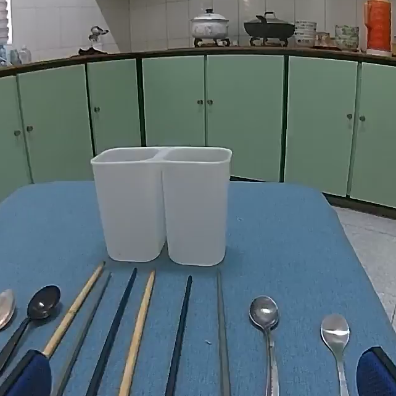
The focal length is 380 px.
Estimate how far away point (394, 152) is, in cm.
158.7
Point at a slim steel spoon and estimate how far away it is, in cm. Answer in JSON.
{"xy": [267, 352], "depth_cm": 30.2}
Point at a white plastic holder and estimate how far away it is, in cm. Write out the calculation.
Pixel: (172, 206)
Edge pixels: (97, 202), (227, 207)
Size in pixels = √((227 − 97)² + (207 − 202)²) = 130 px
Physical size ≈ 14.5 cm
Depth = focal length × physical size ÷ size in pixels = 380 × 14.5 ÷ 130 = 42.4 cm
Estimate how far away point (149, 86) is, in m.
2.161
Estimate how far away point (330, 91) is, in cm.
163.0
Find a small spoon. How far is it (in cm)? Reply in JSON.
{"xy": [339, 378], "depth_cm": 27.2}
